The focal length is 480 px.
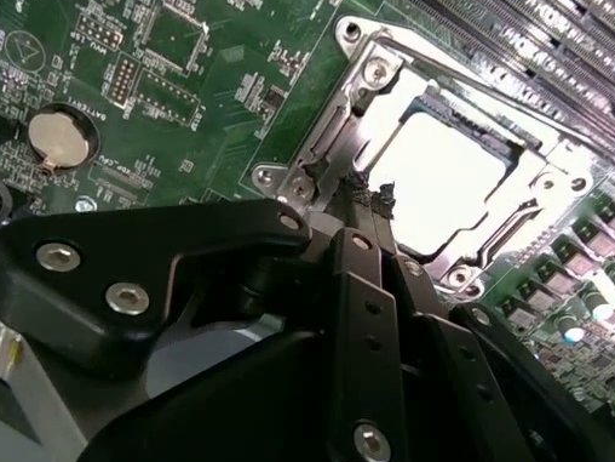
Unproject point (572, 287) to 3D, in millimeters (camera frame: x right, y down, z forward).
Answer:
(105, 23, 187)

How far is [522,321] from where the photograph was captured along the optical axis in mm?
190

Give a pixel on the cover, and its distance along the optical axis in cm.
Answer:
[352,100], 15.1 cm

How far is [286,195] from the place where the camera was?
6.69 inches

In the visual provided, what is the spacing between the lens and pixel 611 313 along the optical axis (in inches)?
7.18

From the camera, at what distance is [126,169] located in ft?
0.568

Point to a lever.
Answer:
(504, 231)

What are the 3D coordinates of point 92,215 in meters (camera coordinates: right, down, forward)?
(-0.038, -0.003, 0.085)

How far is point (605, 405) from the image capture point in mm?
220

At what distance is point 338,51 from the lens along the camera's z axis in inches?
5.81

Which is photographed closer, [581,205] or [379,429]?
[379,429]

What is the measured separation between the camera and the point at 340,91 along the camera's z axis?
14.9cm

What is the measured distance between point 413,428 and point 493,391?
0.055 feet

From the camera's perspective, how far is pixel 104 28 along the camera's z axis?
14.9cm

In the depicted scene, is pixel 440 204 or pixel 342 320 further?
pixel 440 204

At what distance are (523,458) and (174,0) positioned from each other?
0.145m

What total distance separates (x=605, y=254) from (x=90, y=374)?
0.568ft

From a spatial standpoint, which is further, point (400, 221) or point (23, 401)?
point (400, 221)

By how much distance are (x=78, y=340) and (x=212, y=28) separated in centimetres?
11.0
